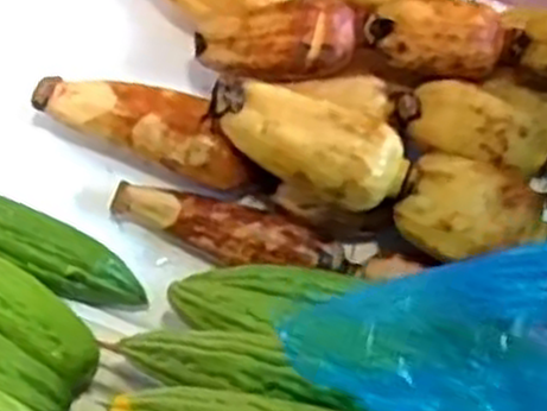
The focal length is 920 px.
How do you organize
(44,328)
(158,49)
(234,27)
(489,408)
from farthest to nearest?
(158,49) > (234,27) > (44,328) > (489,408)

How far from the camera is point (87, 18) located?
88.5cm

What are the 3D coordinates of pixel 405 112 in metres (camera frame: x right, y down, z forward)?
(0.111, -0.079, 0.795)

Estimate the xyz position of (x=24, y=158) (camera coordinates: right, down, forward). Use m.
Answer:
(-0.235, -0.044, 0.863)

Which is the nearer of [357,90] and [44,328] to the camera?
[44,328]

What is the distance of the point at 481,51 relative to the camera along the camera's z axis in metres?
0.778

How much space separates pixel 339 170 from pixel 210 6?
0.213 meters

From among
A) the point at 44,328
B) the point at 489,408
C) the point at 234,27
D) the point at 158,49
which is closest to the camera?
the point at 489,408

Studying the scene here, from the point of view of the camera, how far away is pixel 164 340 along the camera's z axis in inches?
25.88

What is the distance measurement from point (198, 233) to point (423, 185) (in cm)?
19.5

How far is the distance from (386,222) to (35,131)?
13.22 inches

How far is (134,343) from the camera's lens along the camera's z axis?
0.671 metres

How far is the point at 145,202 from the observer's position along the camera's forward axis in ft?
2.656

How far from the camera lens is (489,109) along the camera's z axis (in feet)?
2.543

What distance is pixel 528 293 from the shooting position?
1.653ft

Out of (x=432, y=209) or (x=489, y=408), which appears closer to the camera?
(x=489, y=408)

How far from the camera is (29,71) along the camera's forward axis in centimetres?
87.0

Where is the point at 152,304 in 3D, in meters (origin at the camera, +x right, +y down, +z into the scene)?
(-0.106, 0.087, 0.805)

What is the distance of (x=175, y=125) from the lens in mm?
799

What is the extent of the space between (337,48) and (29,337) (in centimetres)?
34.8

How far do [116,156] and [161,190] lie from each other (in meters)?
0.063

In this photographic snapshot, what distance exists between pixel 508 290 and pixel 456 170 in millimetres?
257
